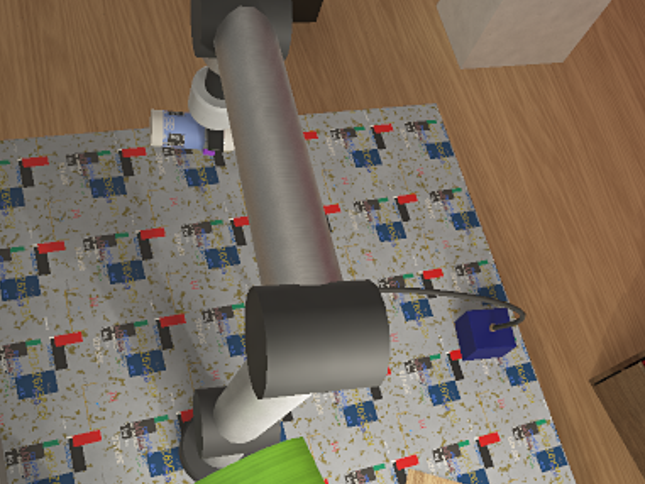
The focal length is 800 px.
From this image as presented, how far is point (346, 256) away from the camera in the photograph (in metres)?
1.428

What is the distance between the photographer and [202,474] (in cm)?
117.5

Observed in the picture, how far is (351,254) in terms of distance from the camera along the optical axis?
4.697 ft

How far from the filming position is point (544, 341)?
2.470m

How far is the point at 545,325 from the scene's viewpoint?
8.188ft

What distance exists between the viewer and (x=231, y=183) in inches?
56.62

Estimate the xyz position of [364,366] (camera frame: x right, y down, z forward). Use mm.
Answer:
(34, 99, 632)

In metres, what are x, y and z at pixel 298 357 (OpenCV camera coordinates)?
(-0.017, 0.089, 0.612)

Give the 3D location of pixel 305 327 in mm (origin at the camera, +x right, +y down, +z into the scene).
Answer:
(-12, 66, 616)

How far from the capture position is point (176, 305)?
1.317 m

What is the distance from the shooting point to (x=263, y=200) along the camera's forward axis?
0.722m

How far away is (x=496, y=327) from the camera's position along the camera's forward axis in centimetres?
133.9
